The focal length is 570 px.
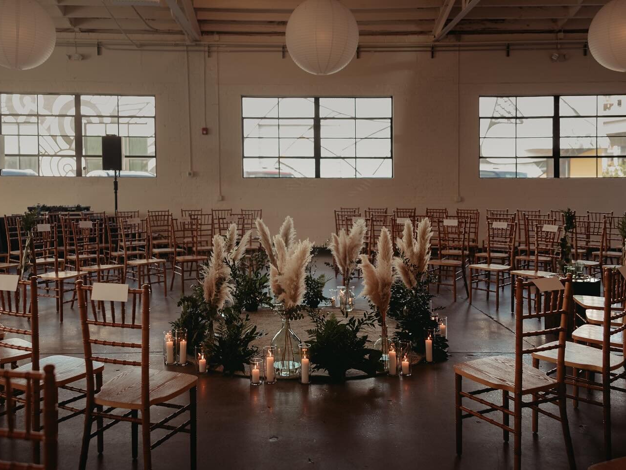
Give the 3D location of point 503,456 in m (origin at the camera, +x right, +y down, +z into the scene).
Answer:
(0.92, 1.07, 2.75)

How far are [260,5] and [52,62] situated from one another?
4015 mm

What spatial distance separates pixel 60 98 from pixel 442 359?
9175 millimetres

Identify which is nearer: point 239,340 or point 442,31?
point 239,340

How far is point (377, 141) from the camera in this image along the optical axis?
10.9m

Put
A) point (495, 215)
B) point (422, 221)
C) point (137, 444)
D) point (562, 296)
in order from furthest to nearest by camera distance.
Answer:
1. point (495, 215)
2. point (422, 221)
3. point (562, 296)
4. point (137, 444)

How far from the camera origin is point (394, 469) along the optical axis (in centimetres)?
261

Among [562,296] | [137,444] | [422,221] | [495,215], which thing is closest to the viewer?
[137,444]

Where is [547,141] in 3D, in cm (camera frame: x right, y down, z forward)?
(448, -178, 1086)

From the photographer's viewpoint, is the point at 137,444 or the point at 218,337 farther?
the point at 218,337

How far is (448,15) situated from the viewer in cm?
991

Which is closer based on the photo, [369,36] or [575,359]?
[575,359]

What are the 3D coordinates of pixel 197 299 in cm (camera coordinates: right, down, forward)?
(-87, 49, 432)

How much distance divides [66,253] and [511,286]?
5.18 m

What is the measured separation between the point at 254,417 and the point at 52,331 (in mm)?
2786

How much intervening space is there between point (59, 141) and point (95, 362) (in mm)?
8171

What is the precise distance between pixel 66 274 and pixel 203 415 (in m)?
3.10

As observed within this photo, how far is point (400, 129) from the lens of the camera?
10825 millimetres

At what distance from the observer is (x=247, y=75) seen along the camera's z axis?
1070 centimetres

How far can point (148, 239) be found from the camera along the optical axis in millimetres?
7487

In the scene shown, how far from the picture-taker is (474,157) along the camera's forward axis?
10.8 metres

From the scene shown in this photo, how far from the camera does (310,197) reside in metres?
10.8

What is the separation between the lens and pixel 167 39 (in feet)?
34.5
